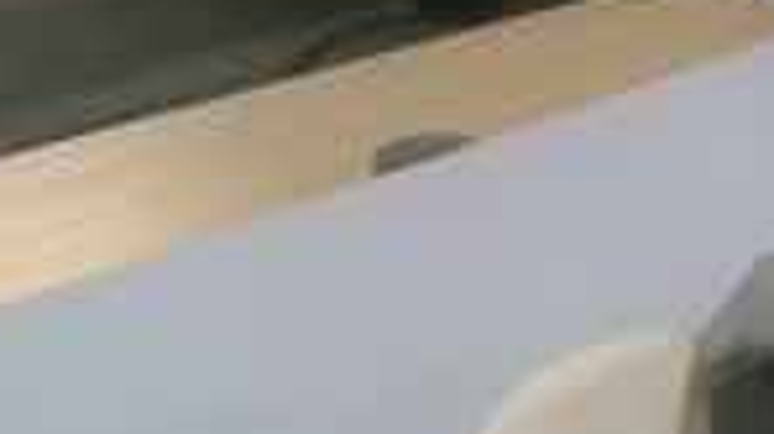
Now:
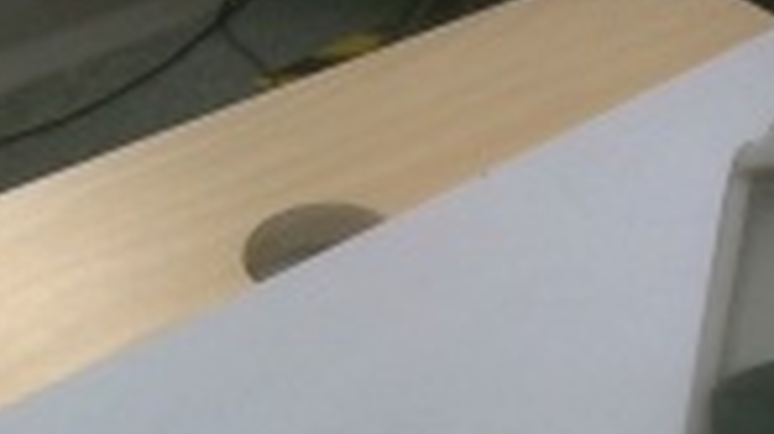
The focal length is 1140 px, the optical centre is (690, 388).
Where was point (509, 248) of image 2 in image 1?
[588, 165]
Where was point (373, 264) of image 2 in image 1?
[477, 168]
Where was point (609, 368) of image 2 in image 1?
[667, 253]
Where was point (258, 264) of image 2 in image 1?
[380, 163]
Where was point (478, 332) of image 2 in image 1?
[561, 220]
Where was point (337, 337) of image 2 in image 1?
[448, 215]
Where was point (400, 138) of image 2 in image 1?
[495, 92]
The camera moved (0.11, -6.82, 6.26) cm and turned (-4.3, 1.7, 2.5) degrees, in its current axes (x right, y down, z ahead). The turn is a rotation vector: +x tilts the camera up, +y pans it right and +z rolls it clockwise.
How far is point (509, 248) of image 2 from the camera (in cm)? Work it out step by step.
Same point in image 1: (588, 165)
Lens distortion: small
Corrected for the turn = (588, 165) rotated by (4.3, -1.7, -2.5) degrees = (540, 79)
Disparity in y = 79 - 248 = -169 px
Pixels from centre = 79 - 388 = -309 px
Depth = (focal length * move down - pixels from centre * move ahead) / disparity = (1140 * (-6.82) - (-309) * 6.26) / (-169) = (-7774.8 - (-1934.34)) / (-169) = -5840.46 / (-169) = 34.6 cm
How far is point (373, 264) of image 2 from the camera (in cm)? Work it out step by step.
Same point in image 1: (477, 168)
Lens distortion: small
Corrected for the turn = (477, 168) rotated by (4.3, -1.7, -2.5) degrees = (426, 87)
Disparity in y = 87 - 264 = -177 px
Pixels from centre = 87 - 388 = -301 px
Depth = (focal length * move down - pixels from centre * move ahead) / disparity = (1140 * (-6.82) - (-301) * 6.26) / (-177) = (-7774.8 - (-1884.26)) / (-177) = -5890.54 / (-177) = 33.3 cm
